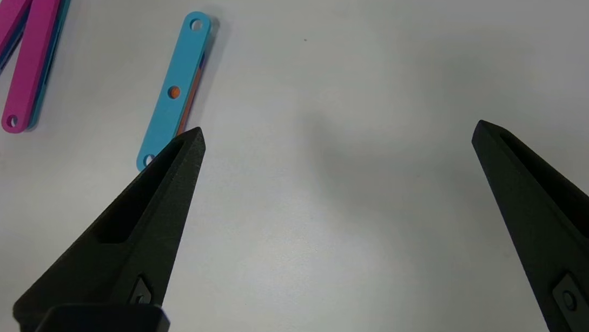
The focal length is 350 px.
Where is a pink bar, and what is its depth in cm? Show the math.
Pixel: (36, 38)
Opposite edges: (20, 47), (46, 54)
Apparent size = √((46 − 20)² + (54 − 47)²) = 27 px
Actual size ≈ 2.1 cm
Depth = focal length × actual size / apparent size = 350 × 2.1 / 27 = 27.2 cm
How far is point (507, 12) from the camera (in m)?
0.23
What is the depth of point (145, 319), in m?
0.06
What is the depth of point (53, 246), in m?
0.26
